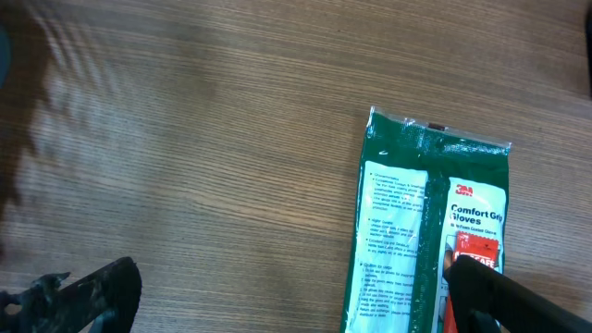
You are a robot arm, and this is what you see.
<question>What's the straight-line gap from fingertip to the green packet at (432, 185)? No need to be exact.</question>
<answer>I estimate 0.18 m.</answer>
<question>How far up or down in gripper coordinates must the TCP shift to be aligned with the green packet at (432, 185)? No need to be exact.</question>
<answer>It's 0.05 m down.</answer>
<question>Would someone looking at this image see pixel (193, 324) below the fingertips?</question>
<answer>Yes.</answer>
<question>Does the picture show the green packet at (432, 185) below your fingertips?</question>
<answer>No.</answer>
